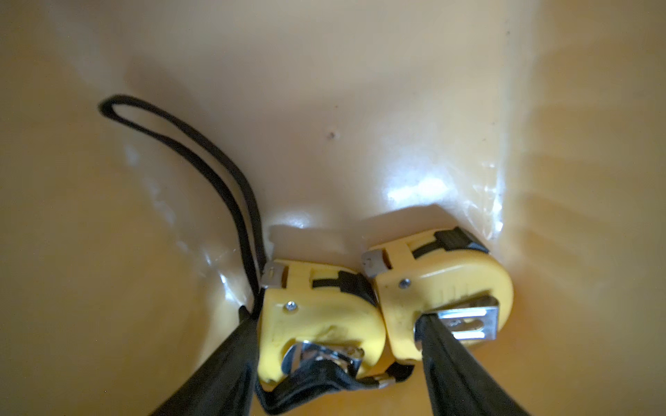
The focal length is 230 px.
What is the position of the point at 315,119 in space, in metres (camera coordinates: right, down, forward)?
(-0.007, -0.027, 0.081)

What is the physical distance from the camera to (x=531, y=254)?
0.326 feet

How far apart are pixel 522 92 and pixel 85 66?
0.139 m

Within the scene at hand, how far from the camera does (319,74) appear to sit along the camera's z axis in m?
0.075

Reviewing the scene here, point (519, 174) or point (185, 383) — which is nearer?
point (185, 383)

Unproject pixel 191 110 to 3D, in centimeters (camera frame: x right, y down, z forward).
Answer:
(-4.8, -2.8, 7.7)

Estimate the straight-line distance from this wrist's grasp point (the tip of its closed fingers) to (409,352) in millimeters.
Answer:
33

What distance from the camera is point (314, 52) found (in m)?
0.072

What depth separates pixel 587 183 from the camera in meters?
0.080

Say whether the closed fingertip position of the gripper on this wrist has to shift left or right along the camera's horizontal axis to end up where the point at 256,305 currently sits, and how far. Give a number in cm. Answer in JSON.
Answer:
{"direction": "left", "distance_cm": 3.3}

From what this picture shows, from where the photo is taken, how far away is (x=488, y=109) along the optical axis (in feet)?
0.271

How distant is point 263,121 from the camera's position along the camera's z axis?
80 mm

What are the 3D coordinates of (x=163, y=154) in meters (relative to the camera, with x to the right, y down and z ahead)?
(-0.062, -0.016, 0.083)

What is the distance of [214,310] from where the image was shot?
0.108 metres

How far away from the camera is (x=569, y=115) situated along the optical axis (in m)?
0.077

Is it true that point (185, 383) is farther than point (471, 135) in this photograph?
No

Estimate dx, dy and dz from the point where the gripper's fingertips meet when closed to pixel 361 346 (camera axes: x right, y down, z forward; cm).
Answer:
(1.0, 0.7, 0.2)

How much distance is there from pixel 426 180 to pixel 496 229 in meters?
0.039

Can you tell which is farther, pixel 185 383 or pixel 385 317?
pixel 385 317

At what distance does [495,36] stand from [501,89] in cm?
1.6

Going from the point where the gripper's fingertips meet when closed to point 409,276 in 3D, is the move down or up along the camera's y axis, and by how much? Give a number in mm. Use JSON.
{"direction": "up", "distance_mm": 23}

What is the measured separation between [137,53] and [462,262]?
0.125m

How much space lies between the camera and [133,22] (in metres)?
0.066

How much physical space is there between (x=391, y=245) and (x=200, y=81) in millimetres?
89

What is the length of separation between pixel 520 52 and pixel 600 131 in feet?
0.111
